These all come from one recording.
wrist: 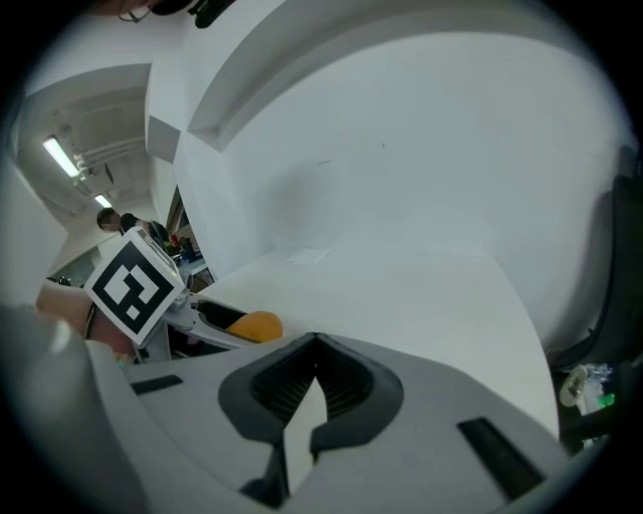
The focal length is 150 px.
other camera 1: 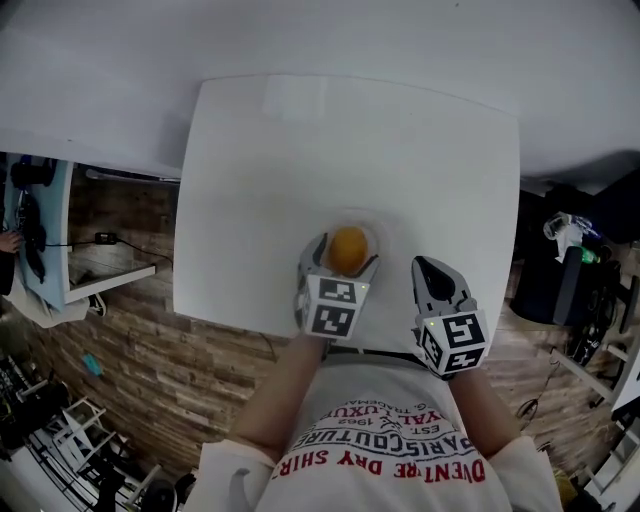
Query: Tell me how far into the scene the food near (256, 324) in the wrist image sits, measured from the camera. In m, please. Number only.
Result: 0.183
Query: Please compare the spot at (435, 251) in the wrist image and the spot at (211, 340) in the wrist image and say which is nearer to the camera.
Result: spot at (211, 340) in the wrist image
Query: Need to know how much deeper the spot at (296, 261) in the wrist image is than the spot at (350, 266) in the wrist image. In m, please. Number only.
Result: 0.117
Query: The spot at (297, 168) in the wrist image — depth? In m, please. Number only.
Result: 0.456
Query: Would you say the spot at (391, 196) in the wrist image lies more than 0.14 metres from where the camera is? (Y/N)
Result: Y
